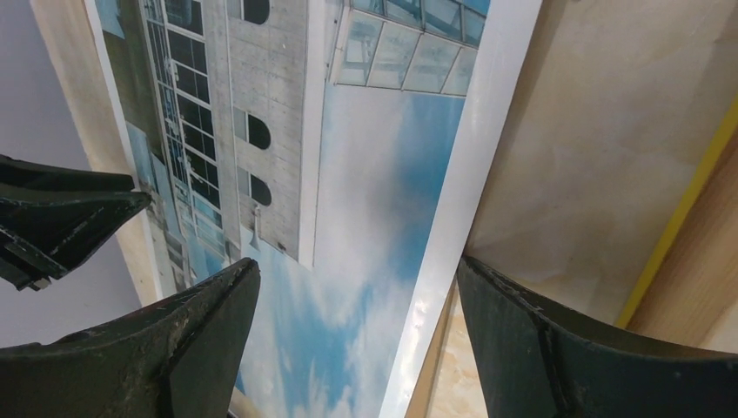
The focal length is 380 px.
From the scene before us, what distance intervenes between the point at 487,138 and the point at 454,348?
9.7cm

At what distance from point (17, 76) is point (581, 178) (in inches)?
20.52

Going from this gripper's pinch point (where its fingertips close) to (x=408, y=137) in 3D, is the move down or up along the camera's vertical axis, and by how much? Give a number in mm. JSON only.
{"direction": "up", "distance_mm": 48}

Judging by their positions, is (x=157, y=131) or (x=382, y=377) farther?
(x=157, y=131)

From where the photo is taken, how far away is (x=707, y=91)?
0.088 m

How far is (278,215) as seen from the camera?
0.694 ft

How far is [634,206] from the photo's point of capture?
106mm

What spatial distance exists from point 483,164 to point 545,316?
0.058m

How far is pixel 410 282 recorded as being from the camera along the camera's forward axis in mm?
170

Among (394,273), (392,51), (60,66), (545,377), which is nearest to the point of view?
(545,377)

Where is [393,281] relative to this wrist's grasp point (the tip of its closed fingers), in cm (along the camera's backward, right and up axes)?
(-2.7, 1.5, -1.2)

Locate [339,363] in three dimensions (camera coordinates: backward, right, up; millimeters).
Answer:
(-232, -18, -94)

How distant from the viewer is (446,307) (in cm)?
16.3

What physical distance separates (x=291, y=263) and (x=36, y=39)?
397 mm

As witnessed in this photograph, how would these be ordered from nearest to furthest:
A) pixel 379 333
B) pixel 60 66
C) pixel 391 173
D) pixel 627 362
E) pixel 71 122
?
pixel 627 362 → pixel 391 173 → pixel 379 333 → pixel 60 66 → pixel 71 122

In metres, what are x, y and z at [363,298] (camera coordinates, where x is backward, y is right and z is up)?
(-0.194, -0.003, -0.045)

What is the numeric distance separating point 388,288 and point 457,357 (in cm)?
4.4

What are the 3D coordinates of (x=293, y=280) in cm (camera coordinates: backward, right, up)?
(-22.8, -4.6, -4.2)

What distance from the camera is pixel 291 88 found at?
16.9cm

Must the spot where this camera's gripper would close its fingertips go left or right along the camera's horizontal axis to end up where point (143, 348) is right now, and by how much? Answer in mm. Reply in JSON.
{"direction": "left", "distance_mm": 39}

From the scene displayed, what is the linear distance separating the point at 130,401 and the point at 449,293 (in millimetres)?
119

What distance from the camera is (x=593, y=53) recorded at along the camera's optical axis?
98 mm

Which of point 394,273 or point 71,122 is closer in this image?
point 394,273

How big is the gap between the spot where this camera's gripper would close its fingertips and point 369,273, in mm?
36

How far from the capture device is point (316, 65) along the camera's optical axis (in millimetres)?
155

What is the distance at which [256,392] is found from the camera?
340 mm

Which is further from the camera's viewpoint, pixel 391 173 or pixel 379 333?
pixel 379 333
